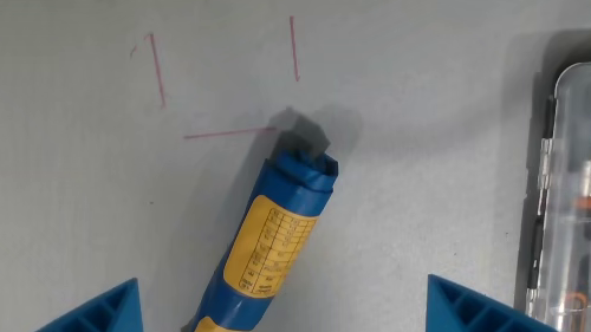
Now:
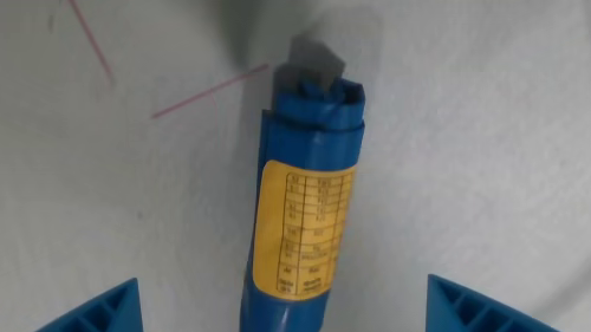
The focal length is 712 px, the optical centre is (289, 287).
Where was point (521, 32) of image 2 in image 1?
[452, 159]
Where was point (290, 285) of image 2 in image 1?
[249, 284]
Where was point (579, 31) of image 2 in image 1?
[489, 170]
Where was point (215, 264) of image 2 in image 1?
[194, 254]
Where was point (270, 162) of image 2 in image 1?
[260, 196]
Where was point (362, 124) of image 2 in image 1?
[331, 190]
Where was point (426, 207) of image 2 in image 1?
[356, 257]
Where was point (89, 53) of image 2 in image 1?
[153, 80]
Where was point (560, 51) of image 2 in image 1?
[474, 180]
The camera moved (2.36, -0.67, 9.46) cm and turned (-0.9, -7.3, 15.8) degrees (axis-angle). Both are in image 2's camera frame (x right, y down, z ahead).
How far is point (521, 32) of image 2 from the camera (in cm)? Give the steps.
In image 1: (452, 159)
Lens distortion: small
Corrected for the turn = (452, 159) rotated by (0.9, 7.3, -15.8) degrees = (505, 89)
Parallax in y = 89 − 32 = 57 px
Pixels from centre = 89 − 287 = -198 px
Depth = (focal length × move down − pixels from centre × move ahead) / parallax = (712 × (-0.67) − (-198) × 9.46) / 57 = (-477.04 − (-1873.08)) / 57 = 1396.04 / 57 = 24.5 cm
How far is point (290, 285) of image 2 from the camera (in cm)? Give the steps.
In image 1: (249, 284)
Lens distortion: small
Corrected for the turn = (249, 284) rotated by (0.9, 7.3, -15.8) degrees = (338, 271)
Parallax in x = 338 − 290 = 48 px
Pixels from centre = 338 − 289 = 49 px
Depth = (focal length × move right − pixels from centre × move ahead) / parallax = (712 × 2.36 − 49 × 9.46) / 48 = (1680.32 − 463.54) / 48 = 1216.78 / 48 = 25.3 cm
